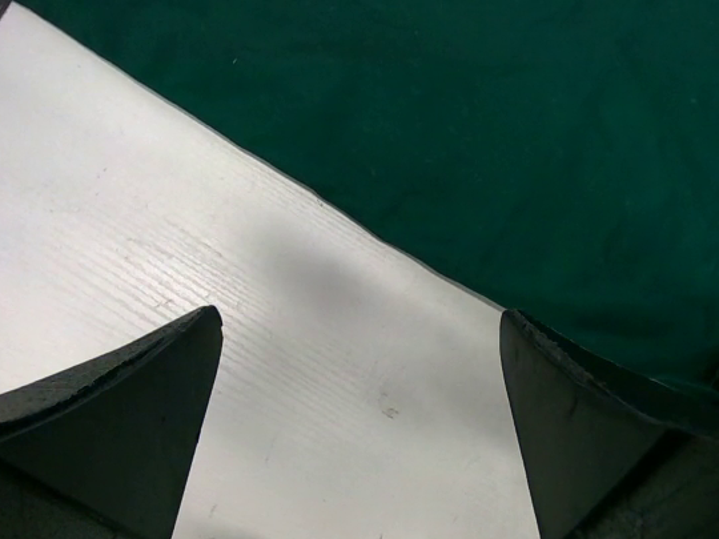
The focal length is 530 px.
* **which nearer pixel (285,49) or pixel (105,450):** pixel (105,450)
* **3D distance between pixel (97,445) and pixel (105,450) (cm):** 0.3
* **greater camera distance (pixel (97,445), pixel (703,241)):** pixel (703,241)
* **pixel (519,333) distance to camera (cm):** 12.9
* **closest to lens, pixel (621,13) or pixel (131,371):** pixel (131,371)
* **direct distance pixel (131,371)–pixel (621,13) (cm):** 29.7
